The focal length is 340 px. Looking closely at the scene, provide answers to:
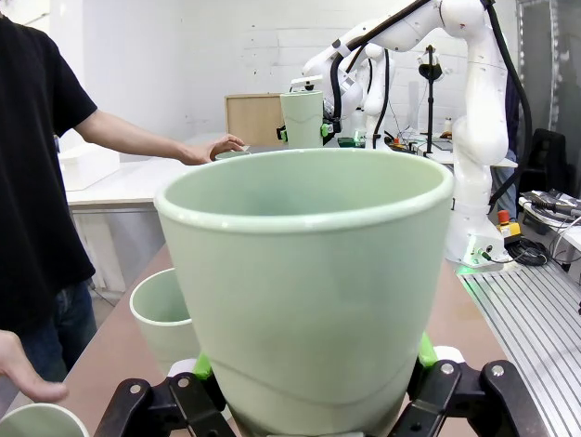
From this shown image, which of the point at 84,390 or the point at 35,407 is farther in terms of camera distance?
the point at 84,390

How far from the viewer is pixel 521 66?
3.25m

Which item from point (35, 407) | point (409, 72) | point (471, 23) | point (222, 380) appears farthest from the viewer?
point (409, 72)

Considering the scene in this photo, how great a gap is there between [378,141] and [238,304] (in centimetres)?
210.1

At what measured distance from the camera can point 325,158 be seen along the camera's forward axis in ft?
0.40

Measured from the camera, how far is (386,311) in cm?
7.1

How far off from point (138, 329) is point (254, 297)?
471mm

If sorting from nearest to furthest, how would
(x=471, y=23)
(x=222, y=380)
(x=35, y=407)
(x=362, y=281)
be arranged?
(x=362, y=281), (x=222, y=380), (x=35, y=407), (x=471, y=23)

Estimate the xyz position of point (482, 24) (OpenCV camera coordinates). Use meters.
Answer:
(0.405, -0.412, 0.548)

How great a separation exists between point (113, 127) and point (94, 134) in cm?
4.9

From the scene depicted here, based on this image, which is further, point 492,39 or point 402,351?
point 492,39

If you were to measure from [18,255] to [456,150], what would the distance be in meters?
1.02

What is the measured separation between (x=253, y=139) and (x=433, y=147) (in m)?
1.32

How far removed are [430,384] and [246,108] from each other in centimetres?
233.6

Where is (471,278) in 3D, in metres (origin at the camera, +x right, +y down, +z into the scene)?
(0.487, 0.159, 0.805)

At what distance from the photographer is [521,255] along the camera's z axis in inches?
34.19

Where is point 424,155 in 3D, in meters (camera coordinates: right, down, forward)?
(0.892, -0.419, 2.100)

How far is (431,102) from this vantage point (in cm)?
210.9

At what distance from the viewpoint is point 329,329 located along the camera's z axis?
6.9 centimetres

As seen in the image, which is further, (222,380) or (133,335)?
(133,335)

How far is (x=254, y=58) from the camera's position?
3221mm

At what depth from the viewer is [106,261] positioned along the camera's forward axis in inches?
77.05

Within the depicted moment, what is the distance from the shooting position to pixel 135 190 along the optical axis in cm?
116.1
